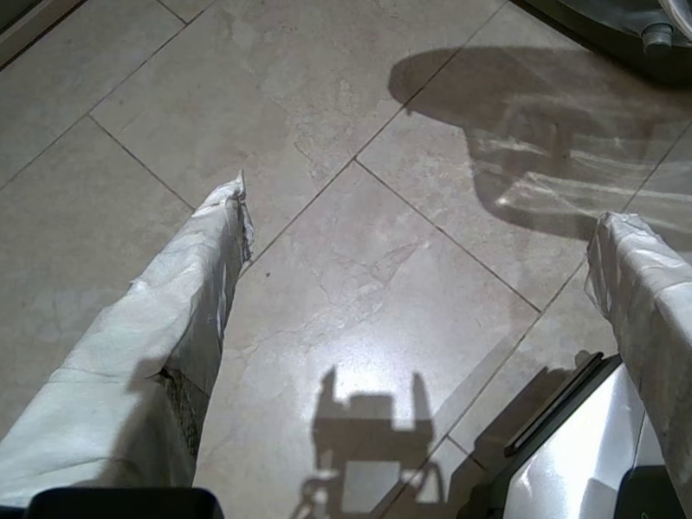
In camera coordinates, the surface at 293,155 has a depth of 0.825m.
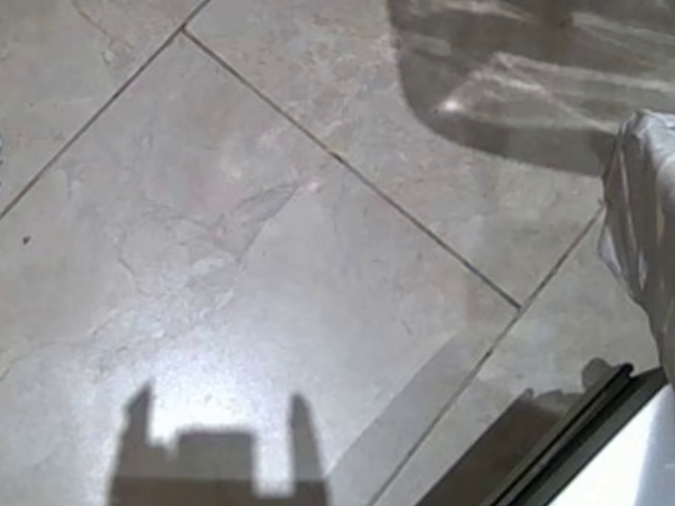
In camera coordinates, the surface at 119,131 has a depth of 0.776m.
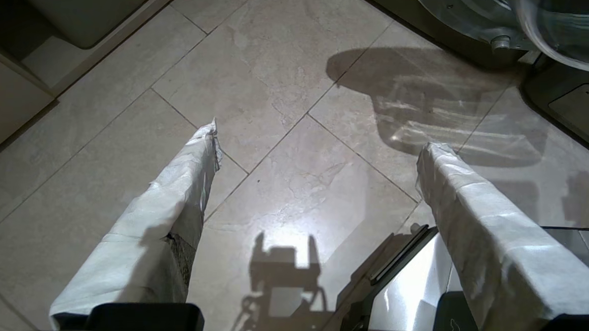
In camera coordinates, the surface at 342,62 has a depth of 0.864m.
